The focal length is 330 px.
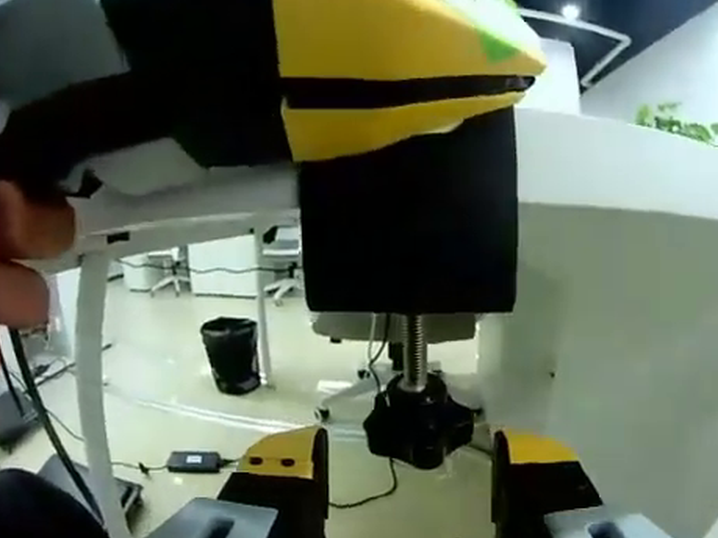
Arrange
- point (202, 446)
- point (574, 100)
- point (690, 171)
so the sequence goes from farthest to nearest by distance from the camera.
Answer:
point (574, 100) → point (202, 446) → point (690, 171)

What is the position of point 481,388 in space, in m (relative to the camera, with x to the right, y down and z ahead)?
(0.464, 0.472, 1.167)

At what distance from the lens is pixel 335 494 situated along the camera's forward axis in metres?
0.74

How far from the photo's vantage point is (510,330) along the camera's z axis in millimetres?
747

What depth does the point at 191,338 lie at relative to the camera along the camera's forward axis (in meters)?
1.96

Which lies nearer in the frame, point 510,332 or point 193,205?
point 193,205

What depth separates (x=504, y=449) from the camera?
7.8 cm

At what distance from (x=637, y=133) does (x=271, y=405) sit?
4.553 ft

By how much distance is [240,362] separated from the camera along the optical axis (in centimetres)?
131.7

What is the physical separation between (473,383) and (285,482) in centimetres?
136.4

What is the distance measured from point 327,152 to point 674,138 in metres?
0.10

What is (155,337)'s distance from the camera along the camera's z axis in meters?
1.96

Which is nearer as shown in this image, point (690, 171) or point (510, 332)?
point (690, 171)

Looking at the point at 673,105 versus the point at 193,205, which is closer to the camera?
the point at 193,205

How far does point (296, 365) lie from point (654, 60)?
3.94 meters

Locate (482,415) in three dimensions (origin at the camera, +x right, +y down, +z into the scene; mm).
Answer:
(432, 535, 1053)

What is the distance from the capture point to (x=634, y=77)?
2.08 meters

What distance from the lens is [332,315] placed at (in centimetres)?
95.7

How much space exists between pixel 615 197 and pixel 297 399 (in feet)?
4.57

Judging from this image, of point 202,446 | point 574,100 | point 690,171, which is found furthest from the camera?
point 574,100

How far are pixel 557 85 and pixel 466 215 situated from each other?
3.39m

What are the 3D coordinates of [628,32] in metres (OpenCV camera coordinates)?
(2.514, -2.445, 1.790)

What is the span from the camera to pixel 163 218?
0.08 m
